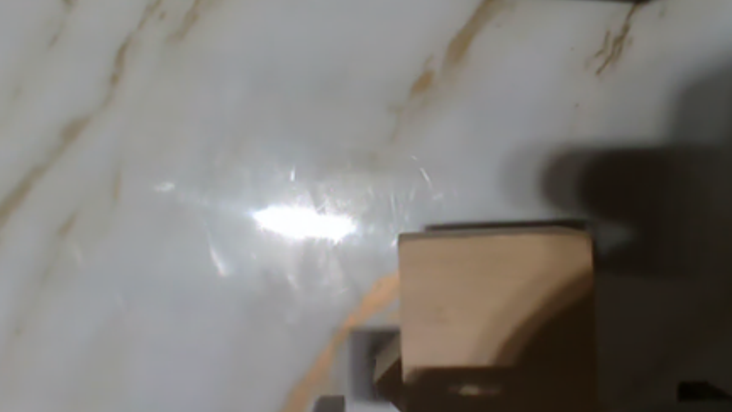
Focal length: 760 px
From the lens, the surface at (375, 141) is about 0.29 m away.
Measured from the camera, the surface at (182, 397) is 0.30 m away.
The estimated depth of the surface at (671, 104) from the camera is 0.29 m.
Looking through the camera, the surface at (336, 44) is about 0.30 m away.
Along the camera's viewing axis, the surface at (2, 367) is 0.30 m out.
